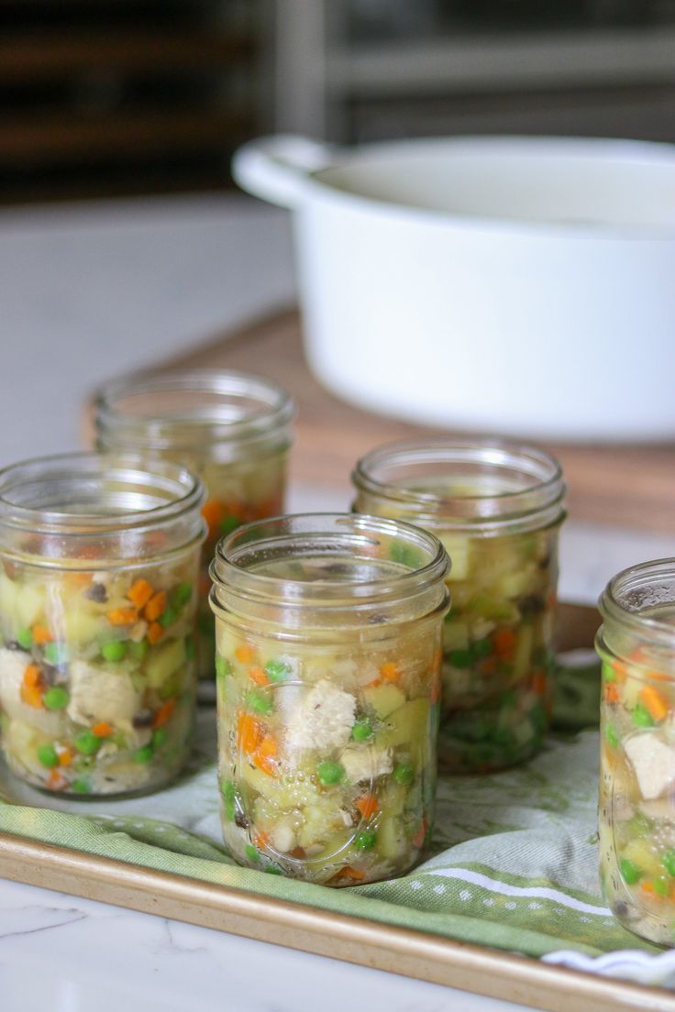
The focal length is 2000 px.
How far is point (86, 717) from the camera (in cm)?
77.7
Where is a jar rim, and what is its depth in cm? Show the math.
Position in the image: (326, 542)
Edge pixels: (215, 557), (449, 562)
Size in the image = √((449 − 215)² + (562 − 557)²) = 234 px
True size ≈ 8.6 cm
Depth = focal length × true size / size in the image = 2000 × 8.6 / 234 = 73.5 cm
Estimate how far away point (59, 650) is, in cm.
77.0
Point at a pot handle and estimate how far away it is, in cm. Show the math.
Position in the image: (279, 167)
Edge pixels: (234, 176), (331, 155)
Size in the image = √((331 − 234)² + (176 − 155)²) = 99 px
True size ≈ 5.6 cm
Depth = focal length × true size / size in the image = 2000 × 5.6 / 99 = 113.1 cm
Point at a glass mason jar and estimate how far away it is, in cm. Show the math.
Position in the image: (326, 693)
Edge pixels: (326, 882), (330, 514)
Size in the image = √((330 − 326)² + (882 − 514)²) = 368 px
True size ≈ 13.1 cm
Depth = focal length × true size / size in the image = 2000 × 13.1 / 368 = 71.2 cm
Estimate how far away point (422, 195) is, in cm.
122.9
